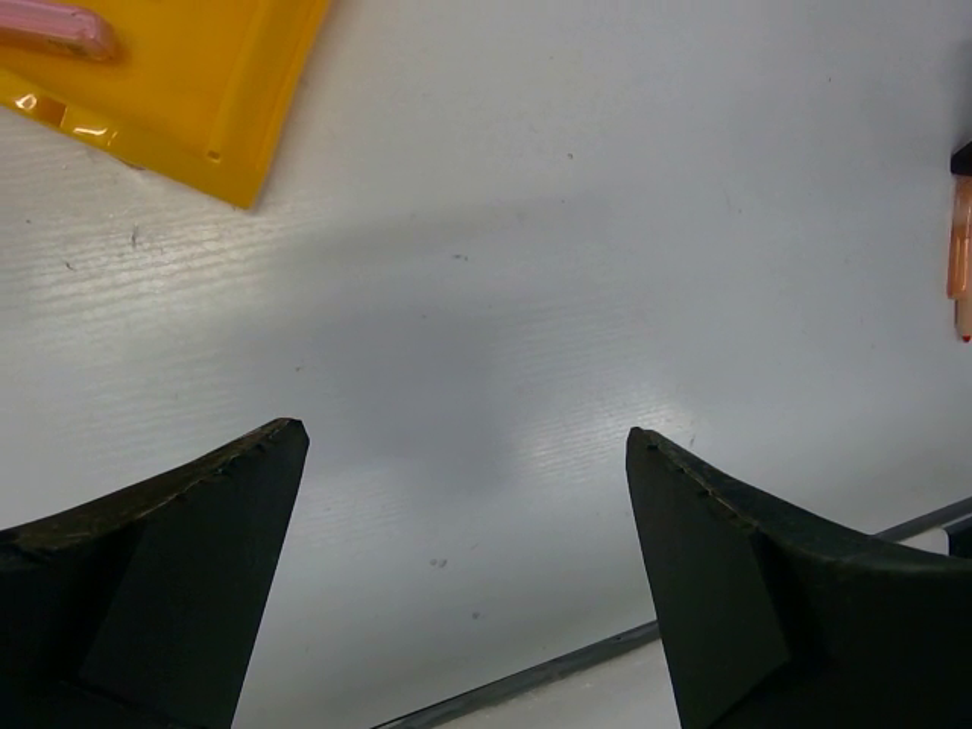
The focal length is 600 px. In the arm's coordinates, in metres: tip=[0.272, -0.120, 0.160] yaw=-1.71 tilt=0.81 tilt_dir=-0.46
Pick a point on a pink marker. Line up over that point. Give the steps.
Pink marker: pixel (79, 26)
Where the gripper would land: (376, 368)
Offset right in the image ≈ -0.109 m
Offset up in the image ≈ 0.131 m
Image right, in the arm's axes = (cos(yaw), sin(yaw)) = (cos(-1.71), sin(-1.71)) = (-0.139, -0.990)
Image up, in the arm's axes = (-sin(yaw), cos(yaw)) = (0.990, -0.139)
Move = offset right × image right + offset up × image up = -0.109 × (-0.139, -0.990) + 0.131 × (0.990, -0.139) = (0.145, 0.090) m
Goal = tip + move = (0.272, -0.120) + (0.145, 0.090) = (0.417, -0.030) m
Length of the move = √(0.145² + 0.090²) = 0.171 m
Lined up to begin with (within 0.02 m)? 0.171 ≥ 0.02, so no
